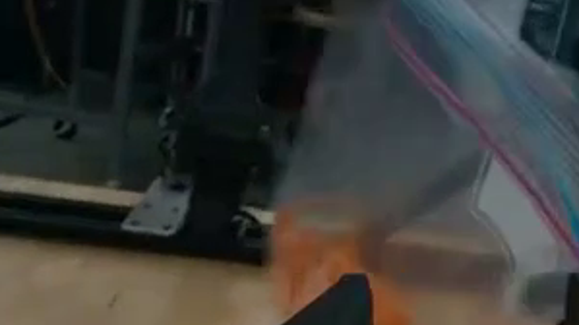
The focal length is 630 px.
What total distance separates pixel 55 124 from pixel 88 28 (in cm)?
57.0

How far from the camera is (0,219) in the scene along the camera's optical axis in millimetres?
649

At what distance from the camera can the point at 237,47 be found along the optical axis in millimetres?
615

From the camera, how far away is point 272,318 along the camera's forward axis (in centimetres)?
55.2

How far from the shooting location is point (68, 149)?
3.42 m

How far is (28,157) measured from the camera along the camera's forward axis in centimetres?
320.0

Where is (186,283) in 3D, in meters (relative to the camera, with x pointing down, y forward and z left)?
(0.111, 0.596, 0.090)

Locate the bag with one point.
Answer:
[456, 171]

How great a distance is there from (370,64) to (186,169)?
18.34 inches

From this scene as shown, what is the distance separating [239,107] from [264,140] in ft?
0.13

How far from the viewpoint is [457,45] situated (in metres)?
0.17

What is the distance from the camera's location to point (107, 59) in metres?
3.70

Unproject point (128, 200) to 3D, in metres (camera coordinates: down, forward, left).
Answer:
(0.045, 0.773, 0.179)

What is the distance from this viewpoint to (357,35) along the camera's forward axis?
0.20 m
